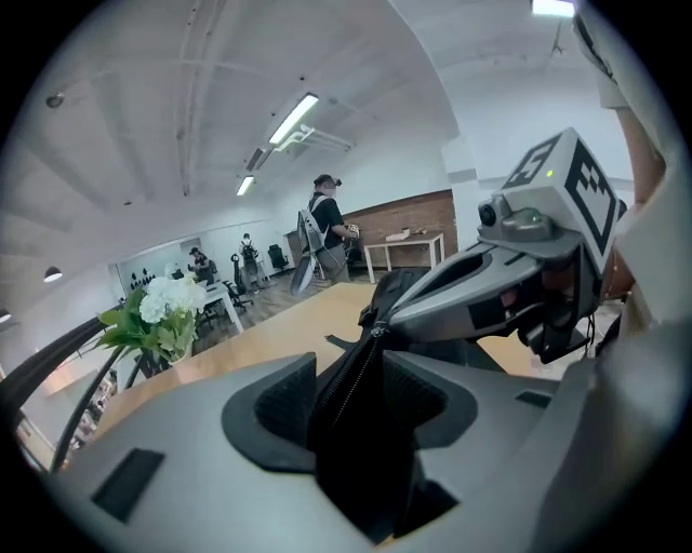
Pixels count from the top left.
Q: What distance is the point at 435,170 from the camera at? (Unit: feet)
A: 7.0
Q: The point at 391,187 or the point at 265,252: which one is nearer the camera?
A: point at 391,187
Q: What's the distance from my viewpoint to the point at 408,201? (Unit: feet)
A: 8.7
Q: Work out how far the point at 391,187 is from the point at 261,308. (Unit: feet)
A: 10.7
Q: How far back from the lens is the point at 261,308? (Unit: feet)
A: 9.2
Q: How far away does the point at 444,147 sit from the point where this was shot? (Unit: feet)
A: 5.7
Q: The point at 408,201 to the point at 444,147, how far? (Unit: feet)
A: 3.5
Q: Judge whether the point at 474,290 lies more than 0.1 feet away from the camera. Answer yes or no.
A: Yes
